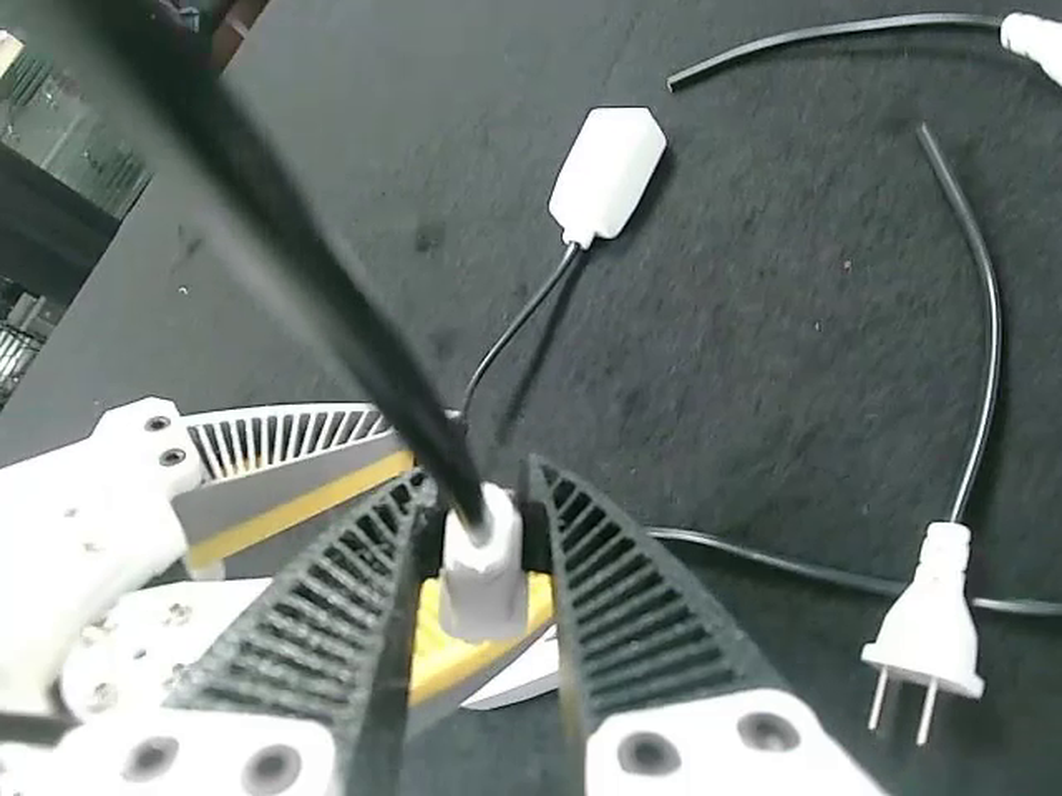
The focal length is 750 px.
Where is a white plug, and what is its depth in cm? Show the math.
Position in the image: (482, 572)
Opposite edges: (441, 564), (521, 561)
Span in pixels = √((521 - 441)² + (564 - 561)²) = 80 px
Physical span ≈ 1.3 cm
Distance = focal length · physical span / span in pixels = 750 · 1.3 / 80 = 12.2 cm
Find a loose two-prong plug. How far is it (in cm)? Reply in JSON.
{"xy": [928, 629], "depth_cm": 17.4}
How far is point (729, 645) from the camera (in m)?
0.089
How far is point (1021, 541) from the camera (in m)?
0.180
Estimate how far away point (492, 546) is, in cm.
11.7
